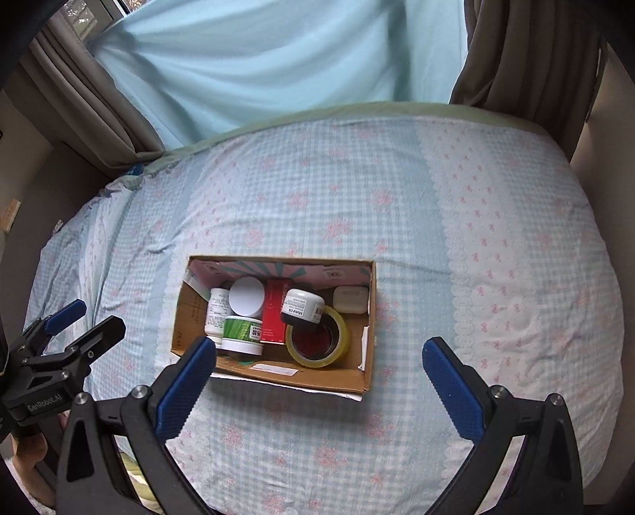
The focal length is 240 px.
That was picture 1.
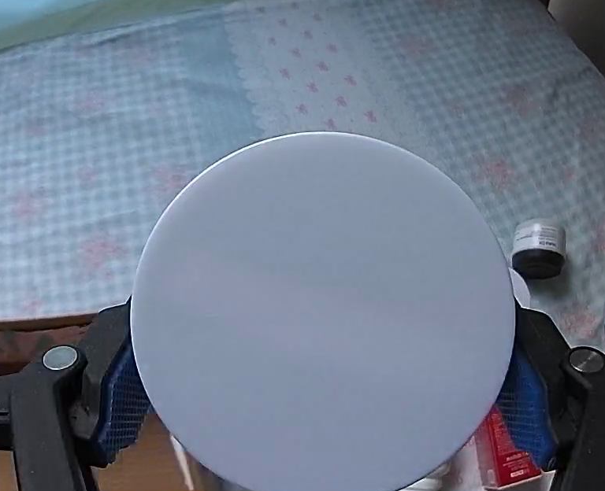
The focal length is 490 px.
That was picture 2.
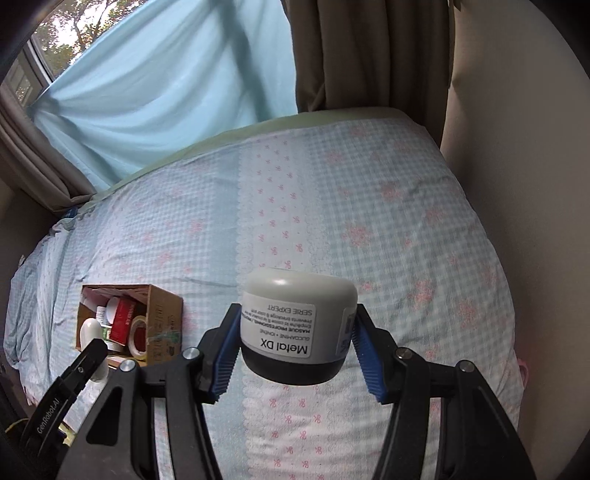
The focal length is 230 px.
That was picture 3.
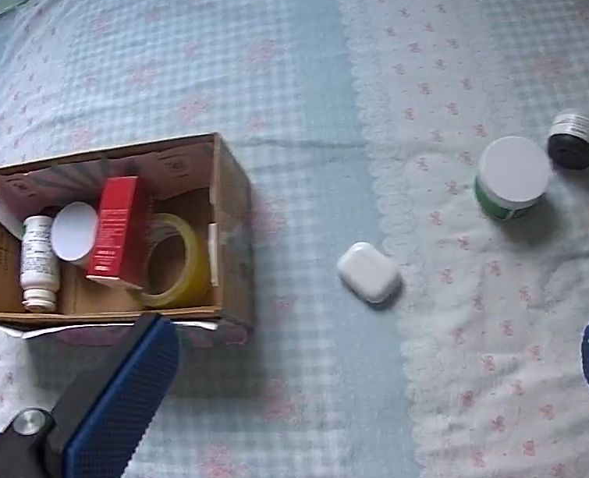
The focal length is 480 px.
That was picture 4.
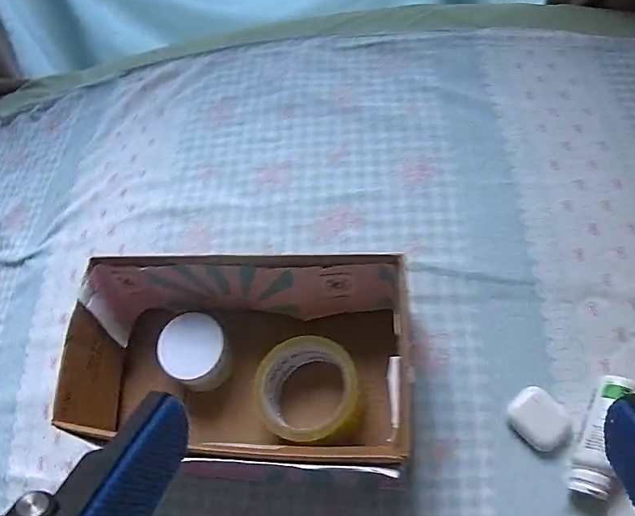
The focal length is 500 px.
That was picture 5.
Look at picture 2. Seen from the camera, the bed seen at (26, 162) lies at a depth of 50.1cm.
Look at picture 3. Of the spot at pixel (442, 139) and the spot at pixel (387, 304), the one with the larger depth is the spot at pixel (442, 139).
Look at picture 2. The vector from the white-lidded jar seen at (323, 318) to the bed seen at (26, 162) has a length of 54.5cm.
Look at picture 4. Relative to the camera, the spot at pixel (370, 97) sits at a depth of 51.0cm.
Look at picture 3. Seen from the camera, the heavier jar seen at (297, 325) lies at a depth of 8.0cm.
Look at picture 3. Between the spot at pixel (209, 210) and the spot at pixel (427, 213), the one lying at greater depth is the spot at pixel (209, 210).
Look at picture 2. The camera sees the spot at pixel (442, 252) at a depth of 7.6cm.
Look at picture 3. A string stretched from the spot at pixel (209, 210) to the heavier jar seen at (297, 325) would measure 48.1cm.
